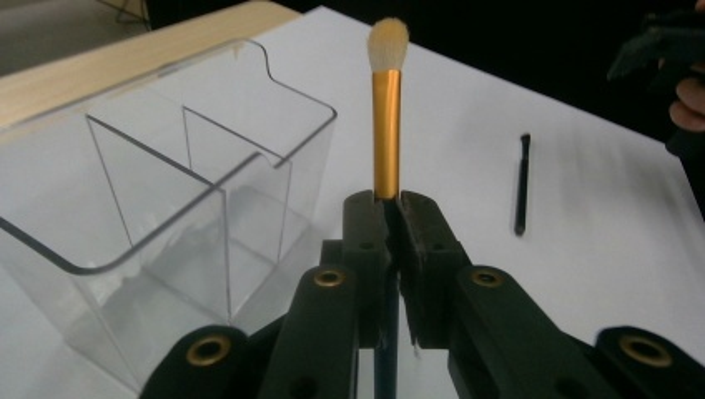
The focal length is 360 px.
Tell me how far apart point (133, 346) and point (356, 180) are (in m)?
0.189

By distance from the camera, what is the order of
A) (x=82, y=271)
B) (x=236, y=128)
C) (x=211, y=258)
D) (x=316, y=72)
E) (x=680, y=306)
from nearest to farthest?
1. (x=82, y=271)
2. (x=211, y=258)
3. (x=236, y=128)
4. (x=680, y=306)
5. (x=316, y=72)

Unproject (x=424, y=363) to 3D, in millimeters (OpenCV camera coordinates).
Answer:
(38, 85, 186)

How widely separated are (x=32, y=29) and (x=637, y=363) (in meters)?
2.084

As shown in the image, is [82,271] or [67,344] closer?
[82,271]

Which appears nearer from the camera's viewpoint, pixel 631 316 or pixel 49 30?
pixel 631 316

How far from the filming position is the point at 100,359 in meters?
0.150

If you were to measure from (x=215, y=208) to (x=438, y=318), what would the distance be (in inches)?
2.92

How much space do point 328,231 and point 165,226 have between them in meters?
0.145

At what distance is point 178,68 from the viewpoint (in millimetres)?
149

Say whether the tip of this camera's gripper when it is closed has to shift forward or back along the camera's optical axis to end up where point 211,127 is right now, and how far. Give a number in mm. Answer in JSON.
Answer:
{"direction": "forward", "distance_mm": 47}

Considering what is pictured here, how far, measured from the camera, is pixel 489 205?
288 millimetres

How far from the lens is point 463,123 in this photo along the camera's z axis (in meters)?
0.371

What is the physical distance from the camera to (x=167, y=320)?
118mm

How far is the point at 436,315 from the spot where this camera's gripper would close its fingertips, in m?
0.046

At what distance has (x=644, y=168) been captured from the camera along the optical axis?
393 mm

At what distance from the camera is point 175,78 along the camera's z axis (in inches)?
5.87

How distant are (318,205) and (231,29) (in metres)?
0.319

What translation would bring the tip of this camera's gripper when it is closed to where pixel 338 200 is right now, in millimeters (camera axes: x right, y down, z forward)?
(-20, -6, 142)

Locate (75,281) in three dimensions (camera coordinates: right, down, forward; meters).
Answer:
(-0.063, 0.019, 0.081)

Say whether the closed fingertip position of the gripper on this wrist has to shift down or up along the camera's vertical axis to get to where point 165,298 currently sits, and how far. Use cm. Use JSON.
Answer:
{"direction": "down", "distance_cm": 2.4}

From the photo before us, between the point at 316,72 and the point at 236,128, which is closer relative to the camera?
the point at 236,128

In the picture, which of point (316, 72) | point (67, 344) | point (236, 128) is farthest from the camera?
point (316, 72)

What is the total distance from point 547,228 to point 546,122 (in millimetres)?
188

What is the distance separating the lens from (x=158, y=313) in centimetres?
11.1

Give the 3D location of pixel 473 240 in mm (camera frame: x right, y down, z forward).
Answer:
(87, 30, 257)

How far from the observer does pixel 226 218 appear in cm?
11.8
